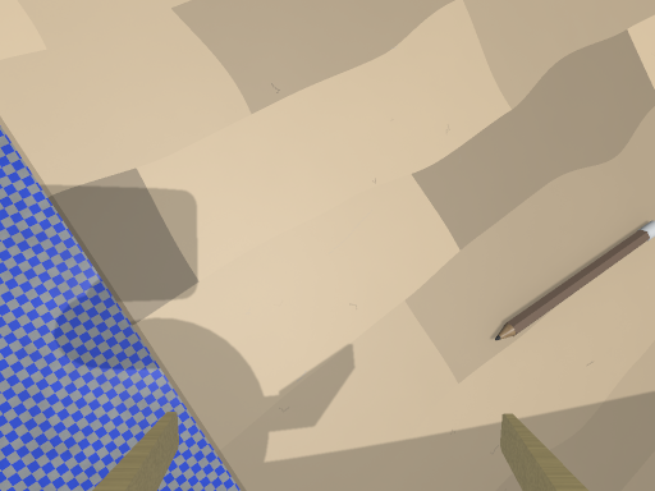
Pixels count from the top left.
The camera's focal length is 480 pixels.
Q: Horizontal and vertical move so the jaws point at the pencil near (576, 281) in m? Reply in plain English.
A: The offset is 0.135 meters to the right and 0.001 meters up.
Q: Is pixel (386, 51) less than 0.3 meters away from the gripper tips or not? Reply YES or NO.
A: YES
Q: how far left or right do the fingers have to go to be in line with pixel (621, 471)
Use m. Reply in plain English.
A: That's 0.167 meters to the right.
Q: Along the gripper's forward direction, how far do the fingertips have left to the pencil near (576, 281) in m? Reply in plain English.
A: 0.144 meters in the pointing direction.
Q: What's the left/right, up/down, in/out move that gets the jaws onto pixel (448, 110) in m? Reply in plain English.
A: The move is 0.060 meters to the right, 0.095 meters up and 0.150 meters forward.
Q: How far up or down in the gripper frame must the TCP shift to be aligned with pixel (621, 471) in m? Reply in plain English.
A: A correction of 0.111 meters down.
